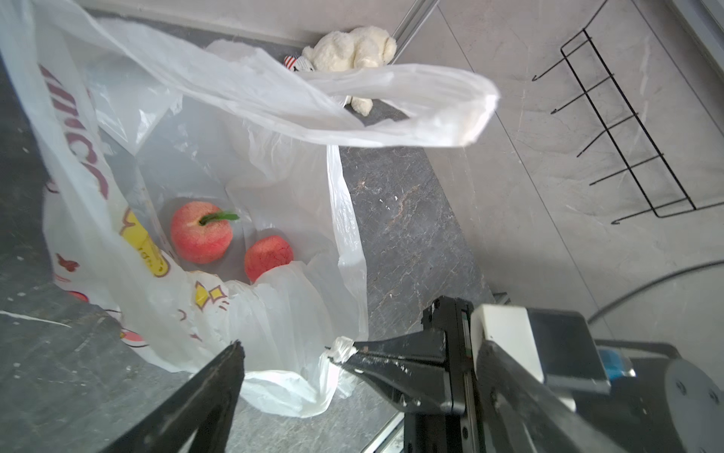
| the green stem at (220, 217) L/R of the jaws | Left |
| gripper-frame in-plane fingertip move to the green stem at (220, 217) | 16.6 cm left; 4.7 cm down |
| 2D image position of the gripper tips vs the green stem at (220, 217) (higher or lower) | Lower |
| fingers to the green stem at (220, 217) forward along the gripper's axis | 20.5 cm |
